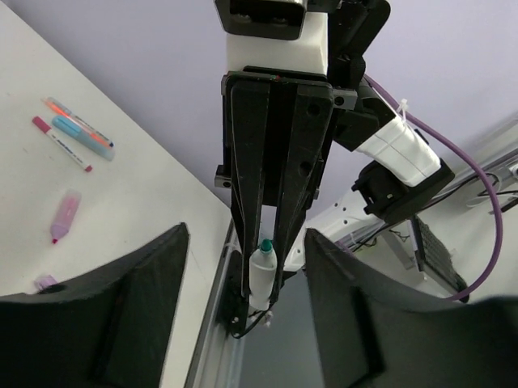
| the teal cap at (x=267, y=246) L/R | Right. |
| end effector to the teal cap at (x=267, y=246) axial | 0.4 inches. |
